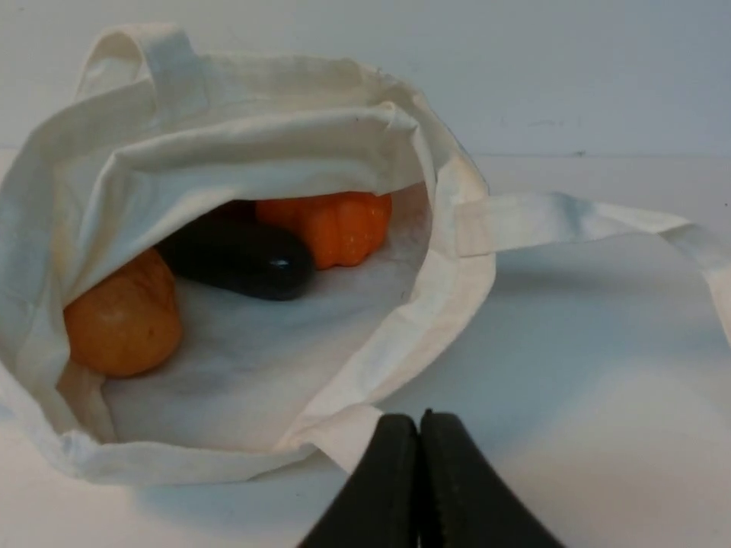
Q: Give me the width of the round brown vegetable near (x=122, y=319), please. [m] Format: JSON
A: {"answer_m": 0.057}
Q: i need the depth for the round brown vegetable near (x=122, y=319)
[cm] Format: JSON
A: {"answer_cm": 31.9}
